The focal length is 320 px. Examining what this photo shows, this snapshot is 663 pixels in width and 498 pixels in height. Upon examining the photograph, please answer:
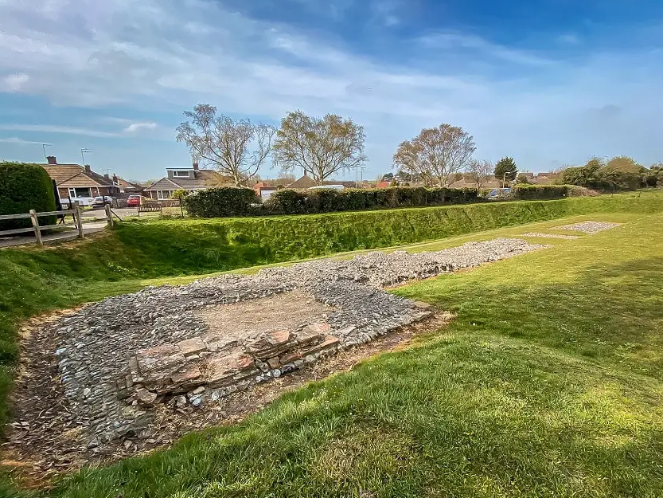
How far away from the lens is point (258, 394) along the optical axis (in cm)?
481

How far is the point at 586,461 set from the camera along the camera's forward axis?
260 cm

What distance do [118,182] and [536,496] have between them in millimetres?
92787

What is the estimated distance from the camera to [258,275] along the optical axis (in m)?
11.9

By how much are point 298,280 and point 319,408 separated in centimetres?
712

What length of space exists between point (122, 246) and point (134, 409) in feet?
45.1

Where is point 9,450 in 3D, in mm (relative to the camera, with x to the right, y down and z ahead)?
(-3689, 2336, 3811)

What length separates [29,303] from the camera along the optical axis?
322 inches

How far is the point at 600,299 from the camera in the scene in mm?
7850

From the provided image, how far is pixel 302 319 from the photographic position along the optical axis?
24.3 feet

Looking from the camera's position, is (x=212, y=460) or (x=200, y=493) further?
(x=212, y=460)

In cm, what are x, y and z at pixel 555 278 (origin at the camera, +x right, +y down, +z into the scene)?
(724, 96, 985)

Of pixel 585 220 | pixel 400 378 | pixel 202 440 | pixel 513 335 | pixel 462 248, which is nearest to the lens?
pixel 202 440

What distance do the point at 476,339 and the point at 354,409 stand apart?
126 inches

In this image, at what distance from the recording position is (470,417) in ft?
10.9

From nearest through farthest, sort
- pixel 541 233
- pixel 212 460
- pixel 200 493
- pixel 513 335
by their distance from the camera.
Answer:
1. pixel 200 493
2. pixel 212 460
3. pixel 513 335
4. pixel 541 233

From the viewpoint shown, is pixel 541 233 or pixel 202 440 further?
pixel 541 233

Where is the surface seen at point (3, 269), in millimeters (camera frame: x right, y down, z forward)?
(-8780, 603, 9239)

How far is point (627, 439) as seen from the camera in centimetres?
286

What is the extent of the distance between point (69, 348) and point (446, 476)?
23.7ft

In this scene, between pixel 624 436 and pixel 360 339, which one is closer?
pixel 624 436

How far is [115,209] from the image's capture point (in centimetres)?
4349

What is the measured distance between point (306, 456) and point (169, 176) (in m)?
77.7
